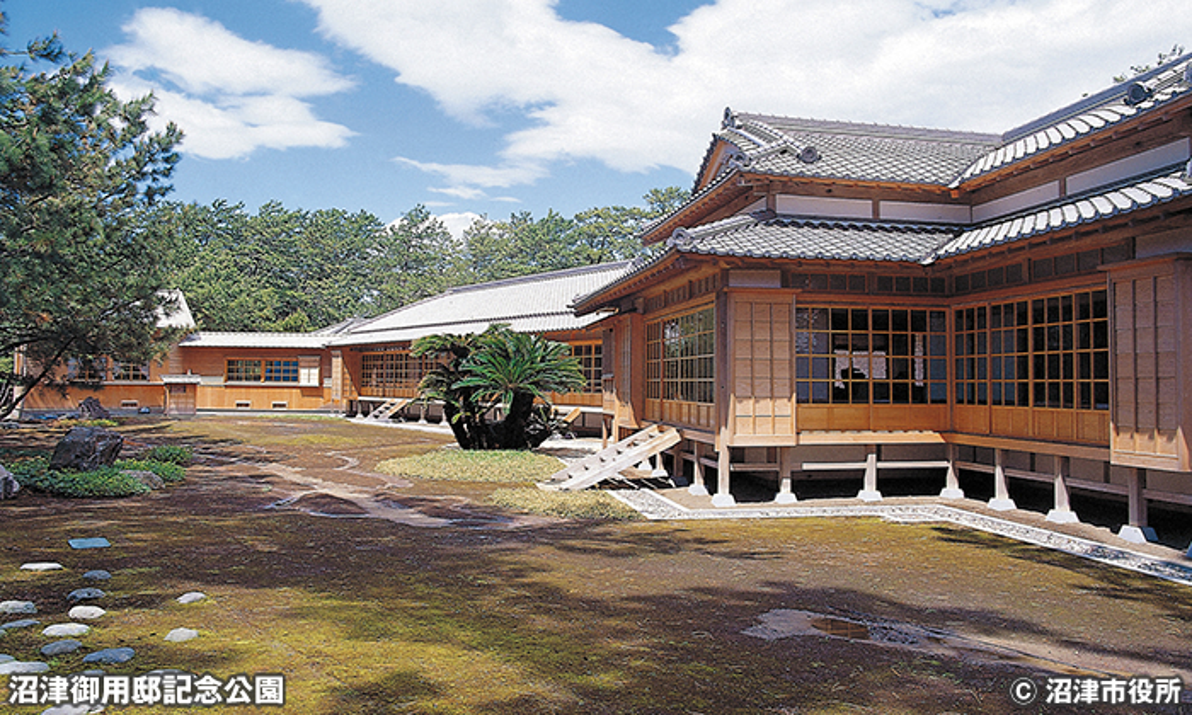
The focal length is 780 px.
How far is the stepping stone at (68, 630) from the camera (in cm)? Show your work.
Edge pixels: (43, 630), (89, 629)
Actual size: about 28.6 cm
Size in the image = sqrt((89 - 43)^2 + (630 - 629)^2) = 46 px
Distance = focal length * actual size / size in the image = 780 * 28.6 / 46 = 485.0 cm
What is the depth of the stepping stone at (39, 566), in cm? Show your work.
Edge pixels: (20, 566), (62, 567)
Actual size: about 35.2 cm
Size in the image = sqrt((62 - 20)^2 + (567 - 566)^2) = 42 px
Distance = focal length * actual size / size in the image = 780 * 35.2 / 42 = 653.7 cm
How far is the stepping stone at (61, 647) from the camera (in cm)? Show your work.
Edge pixels: (40, 650), (82, 644)
Actual size: about 24.3 cm
Size in the image = sqrt((82 - 40)^2 + (650 - 644)^2) = 42 px
Distance = focal length * actual size / size in the image = 780 * 24.3 / 42 = 451.3 cm
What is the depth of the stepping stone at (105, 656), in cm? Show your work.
Edge pixels: (83, 658), (135, 654)
Actual size: about 28.9 cm
Size in the image = sqrt((135 - 83)^2 + (658 - 654)^2) = 52 px
Distance = focal length * actual size / size in the image = 780 * 28.9 / 52 = 433.5 cm
